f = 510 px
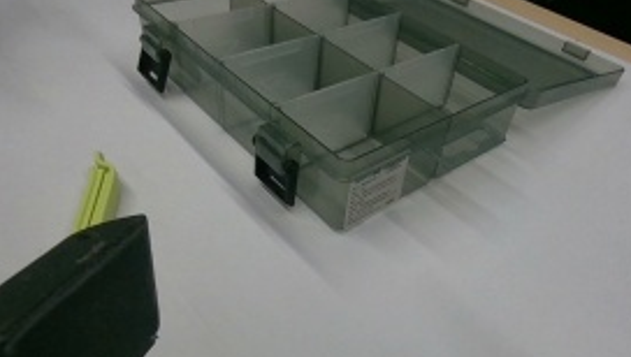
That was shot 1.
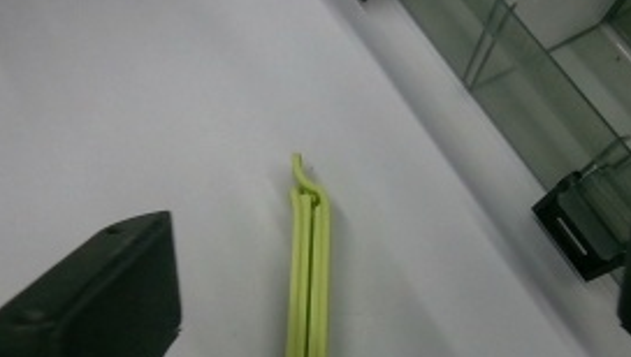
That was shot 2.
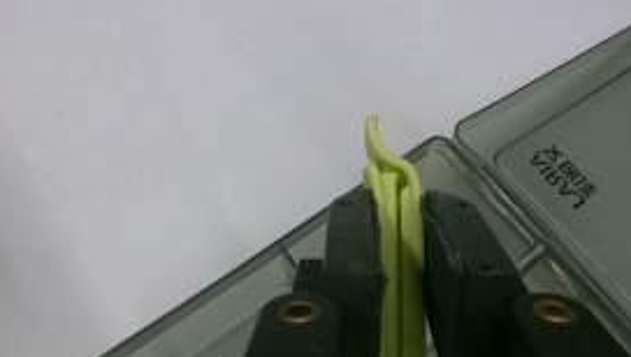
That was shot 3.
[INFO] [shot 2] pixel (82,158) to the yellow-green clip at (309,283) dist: 0.082 metres
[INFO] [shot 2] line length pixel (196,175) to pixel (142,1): 0.072 metres
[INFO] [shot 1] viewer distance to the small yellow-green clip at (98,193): 0.221 metres
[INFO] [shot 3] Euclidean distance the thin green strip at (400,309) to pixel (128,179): 0.159 metres
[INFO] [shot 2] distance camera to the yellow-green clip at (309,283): 0.134 metres
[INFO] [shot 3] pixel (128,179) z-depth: 0.213 metres
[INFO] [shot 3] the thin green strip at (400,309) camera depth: 0.083 metres
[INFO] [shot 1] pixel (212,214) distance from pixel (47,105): 0.128 metres
